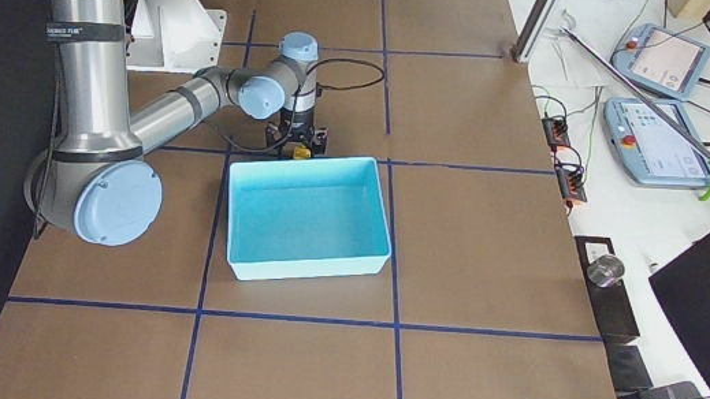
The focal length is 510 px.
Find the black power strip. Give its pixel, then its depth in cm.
(569, 178), 128.5 cm
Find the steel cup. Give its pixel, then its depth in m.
(605, 271), 1.086 m
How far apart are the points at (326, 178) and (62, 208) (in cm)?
64.4
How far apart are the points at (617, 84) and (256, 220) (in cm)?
118.4
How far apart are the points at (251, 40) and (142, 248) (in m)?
0.71
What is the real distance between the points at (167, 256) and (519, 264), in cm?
75.6
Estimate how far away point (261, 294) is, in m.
1.05
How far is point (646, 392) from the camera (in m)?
1.02
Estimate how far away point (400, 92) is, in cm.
137.4
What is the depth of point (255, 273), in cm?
104.1
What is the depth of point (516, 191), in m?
1.19
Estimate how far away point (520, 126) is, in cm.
130.4
